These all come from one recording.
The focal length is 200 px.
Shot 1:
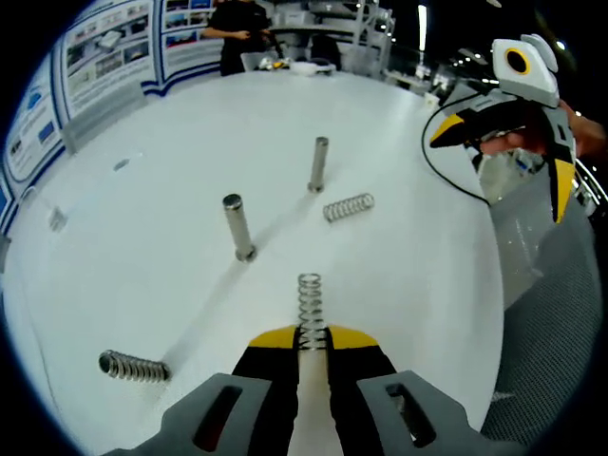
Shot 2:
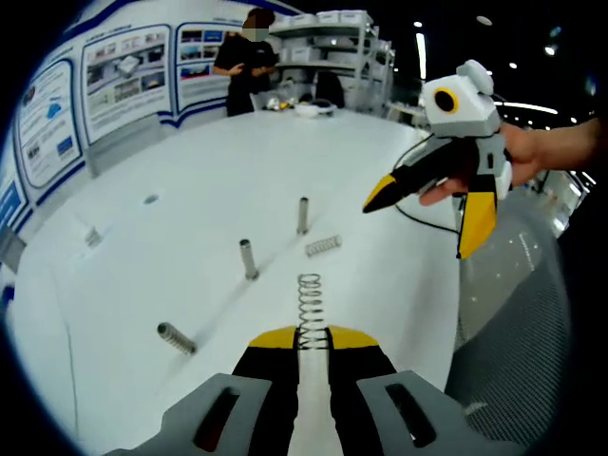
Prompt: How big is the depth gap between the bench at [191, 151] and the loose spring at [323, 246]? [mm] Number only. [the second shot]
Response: 289

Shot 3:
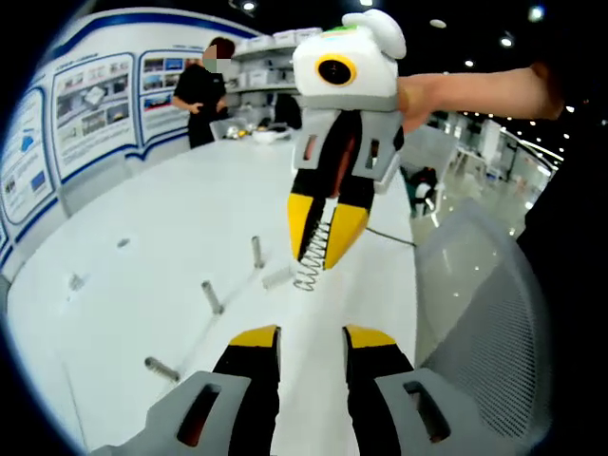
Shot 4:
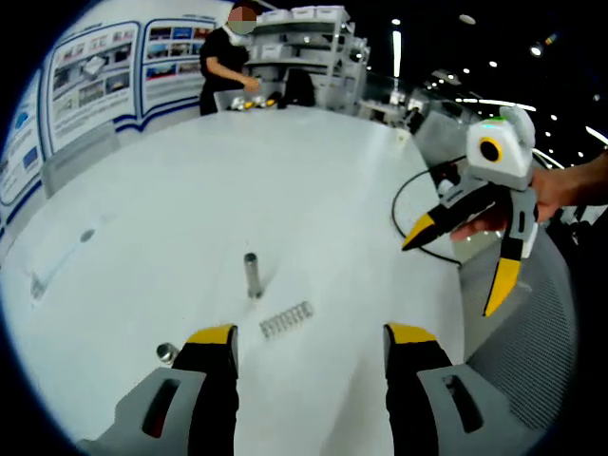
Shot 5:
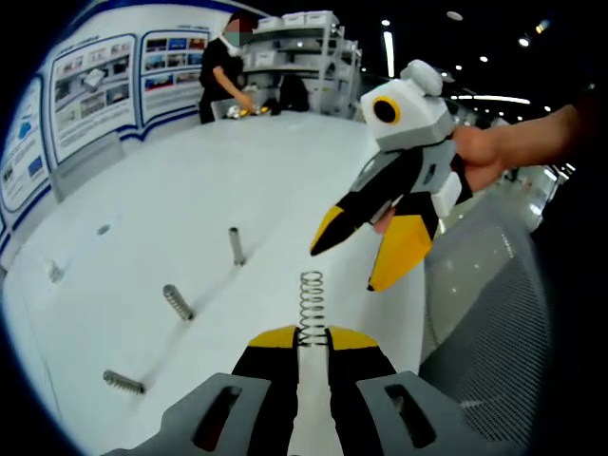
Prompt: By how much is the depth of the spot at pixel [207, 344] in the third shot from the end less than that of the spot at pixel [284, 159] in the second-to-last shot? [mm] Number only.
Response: 272

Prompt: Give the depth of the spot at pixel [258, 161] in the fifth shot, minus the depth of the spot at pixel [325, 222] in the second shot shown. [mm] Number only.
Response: 218

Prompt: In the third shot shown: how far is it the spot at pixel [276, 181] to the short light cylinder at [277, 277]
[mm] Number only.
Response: 389

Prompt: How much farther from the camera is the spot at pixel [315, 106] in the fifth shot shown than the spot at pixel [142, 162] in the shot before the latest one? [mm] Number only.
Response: 1552

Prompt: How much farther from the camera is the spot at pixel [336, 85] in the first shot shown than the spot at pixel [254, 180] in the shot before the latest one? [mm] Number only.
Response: 306

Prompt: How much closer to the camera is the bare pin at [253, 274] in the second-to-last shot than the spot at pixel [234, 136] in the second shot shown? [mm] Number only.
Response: 517

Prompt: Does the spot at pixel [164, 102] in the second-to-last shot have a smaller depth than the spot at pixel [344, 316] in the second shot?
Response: No

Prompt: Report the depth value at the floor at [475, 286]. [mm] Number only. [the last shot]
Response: 202

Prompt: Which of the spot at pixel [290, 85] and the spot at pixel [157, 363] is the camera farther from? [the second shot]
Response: spot at pixel [290, 85]

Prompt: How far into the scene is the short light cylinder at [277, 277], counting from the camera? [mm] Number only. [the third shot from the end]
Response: 296

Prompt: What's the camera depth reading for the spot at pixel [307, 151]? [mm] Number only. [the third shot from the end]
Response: 152

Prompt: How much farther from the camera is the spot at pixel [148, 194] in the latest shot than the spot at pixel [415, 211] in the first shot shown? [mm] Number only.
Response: 170

